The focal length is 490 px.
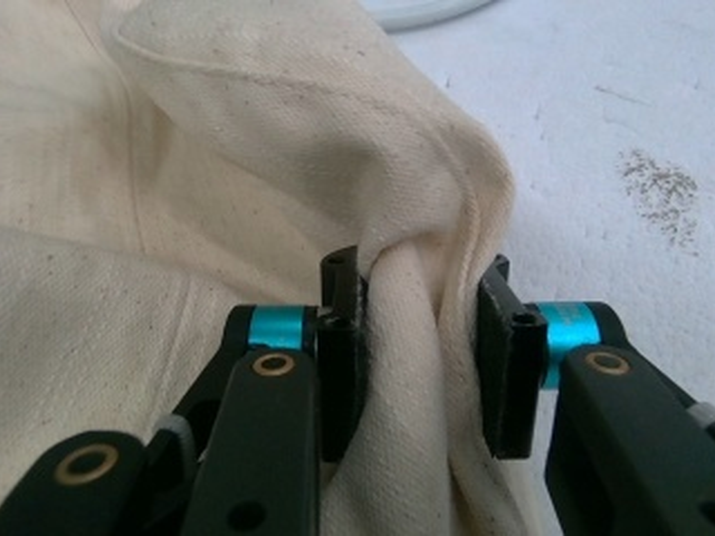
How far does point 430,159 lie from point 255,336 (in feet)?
0.153

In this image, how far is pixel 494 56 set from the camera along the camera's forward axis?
0.153 meters

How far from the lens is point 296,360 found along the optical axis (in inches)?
2.81

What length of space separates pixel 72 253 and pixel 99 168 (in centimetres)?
3.1

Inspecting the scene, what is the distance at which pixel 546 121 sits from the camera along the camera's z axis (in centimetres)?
14.1

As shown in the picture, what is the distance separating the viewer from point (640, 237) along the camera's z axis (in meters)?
0.123

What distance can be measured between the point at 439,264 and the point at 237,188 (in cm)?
5.4

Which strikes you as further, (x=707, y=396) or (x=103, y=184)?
(x=103, y=184)

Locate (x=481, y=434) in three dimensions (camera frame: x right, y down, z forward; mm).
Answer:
(22, 30, 87)

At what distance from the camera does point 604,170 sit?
132mm

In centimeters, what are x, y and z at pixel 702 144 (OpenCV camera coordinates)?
(9.5, -3.4, 13.2)

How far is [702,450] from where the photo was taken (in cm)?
5.3

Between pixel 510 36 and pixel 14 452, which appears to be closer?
pixel 14 452

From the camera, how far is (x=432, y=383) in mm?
83

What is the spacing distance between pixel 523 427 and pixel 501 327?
1.7 centimetres

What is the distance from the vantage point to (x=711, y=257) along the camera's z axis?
0.119 meters

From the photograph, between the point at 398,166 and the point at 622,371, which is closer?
the point at 622,371
